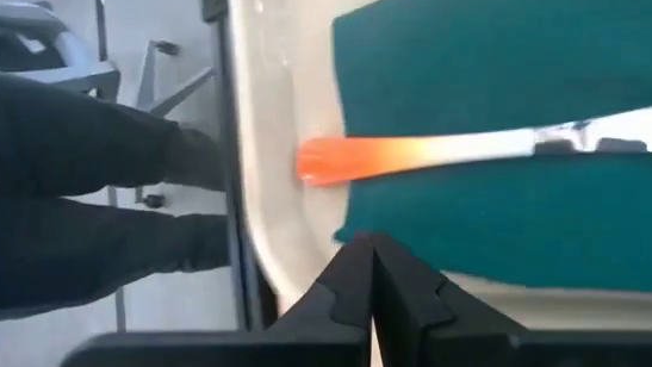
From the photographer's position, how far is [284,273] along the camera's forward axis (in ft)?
0.572

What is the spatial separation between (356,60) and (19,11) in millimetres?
1102

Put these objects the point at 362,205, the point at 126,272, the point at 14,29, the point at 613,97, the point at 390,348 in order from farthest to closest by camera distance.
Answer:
1. the point at 14,29
2. the point at 126,272
3. the point at 362,205
4. the point at 613,97
5. the point at 390,348

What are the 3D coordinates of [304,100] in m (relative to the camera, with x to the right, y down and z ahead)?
(-0.010, -0.041, 0.191)

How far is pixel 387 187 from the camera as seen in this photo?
162 millimetres

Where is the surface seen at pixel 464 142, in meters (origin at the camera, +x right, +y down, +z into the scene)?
(0.052, -0.015, 0.144)

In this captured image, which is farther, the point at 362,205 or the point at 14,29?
the point at 14,29

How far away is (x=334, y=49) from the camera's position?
174mm

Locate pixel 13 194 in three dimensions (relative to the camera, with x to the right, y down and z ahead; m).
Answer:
(-0.449, 0.017, 0.561)

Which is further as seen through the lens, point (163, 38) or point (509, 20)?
point (163, 38)

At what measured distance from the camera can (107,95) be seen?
37.16 inches

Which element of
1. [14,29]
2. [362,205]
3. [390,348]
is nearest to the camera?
[390,348]

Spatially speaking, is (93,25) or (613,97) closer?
(613,97)

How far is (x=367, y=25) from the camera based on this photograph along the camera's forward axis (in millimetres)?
164

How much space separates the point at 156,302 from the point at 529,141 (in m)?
1.598

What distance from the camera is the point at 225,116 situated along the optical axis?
0.208 metres

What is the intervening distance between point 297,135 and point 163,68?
1246mm

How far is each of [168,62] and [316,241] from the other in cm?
126.0

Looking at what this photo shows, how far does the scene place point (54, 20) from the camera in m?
0.939

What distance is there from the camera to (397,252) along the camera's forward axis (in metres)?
0.090

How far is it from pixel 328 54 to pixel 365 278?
5.26 inches

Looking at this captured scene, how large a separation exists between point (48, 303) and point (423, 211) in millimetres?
684

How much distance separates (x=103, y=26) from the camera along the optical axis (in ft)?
4.870
